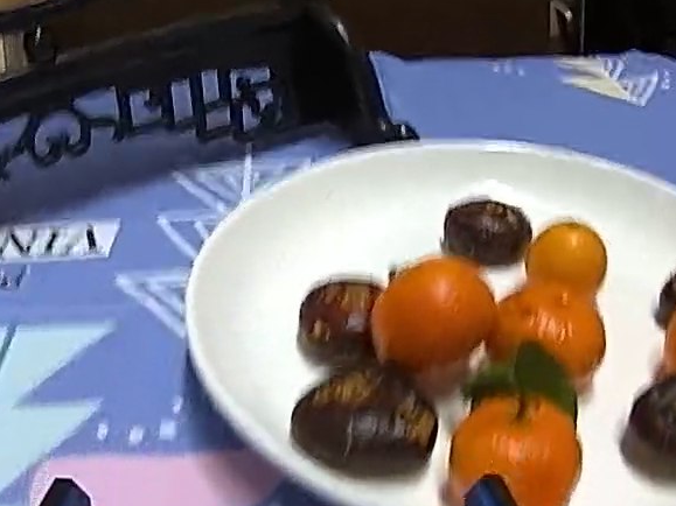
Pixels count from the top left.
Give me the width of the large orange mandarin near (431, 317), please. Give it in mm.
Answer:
About 42 mm, judging by the image.
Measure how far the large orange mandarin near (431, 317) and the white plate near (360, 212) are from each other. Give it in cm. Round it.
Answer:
About 13 cm.
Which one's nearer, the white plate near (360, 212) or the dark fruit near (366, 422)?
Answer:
The dark fruit is the nearer one.
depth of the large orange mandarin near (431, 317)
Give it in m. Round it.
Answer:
That's 0.23 m.
